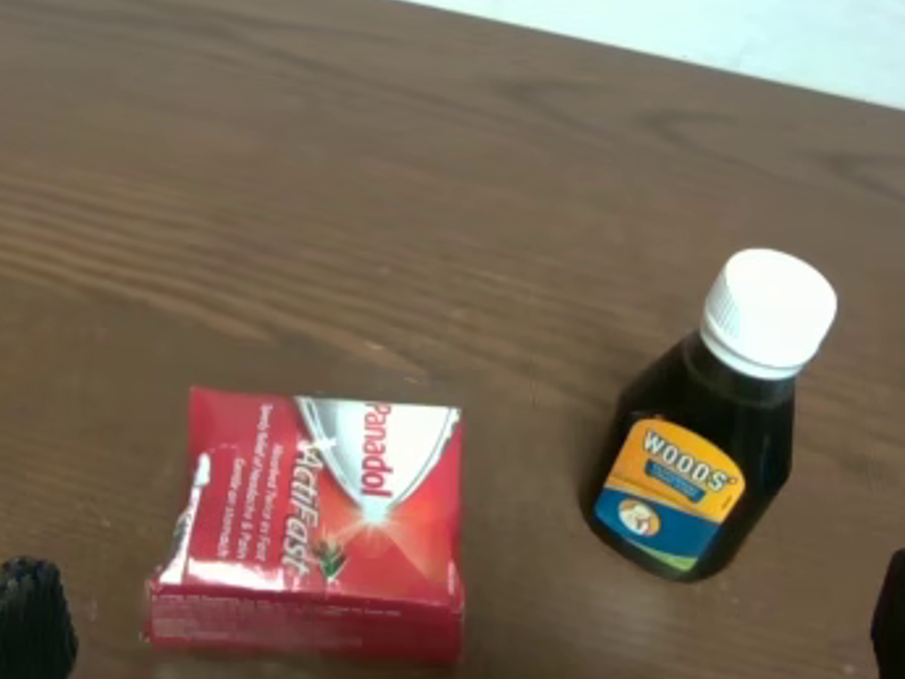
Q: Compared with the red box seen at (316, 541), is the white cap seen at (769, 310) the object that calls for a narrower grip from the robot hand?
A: yes
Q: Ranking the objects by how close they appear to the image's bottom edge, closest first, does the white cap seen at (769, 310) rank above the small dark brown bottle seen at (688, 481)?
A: no
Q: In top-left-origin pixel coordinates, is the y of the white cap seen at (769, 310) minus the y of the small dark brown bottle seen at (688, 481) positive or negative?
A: negative
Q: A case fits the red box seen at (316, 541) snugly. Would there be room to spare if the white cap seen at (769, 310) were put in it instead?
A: yes
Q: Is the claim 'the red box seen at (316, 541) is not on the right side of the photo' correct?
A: yes
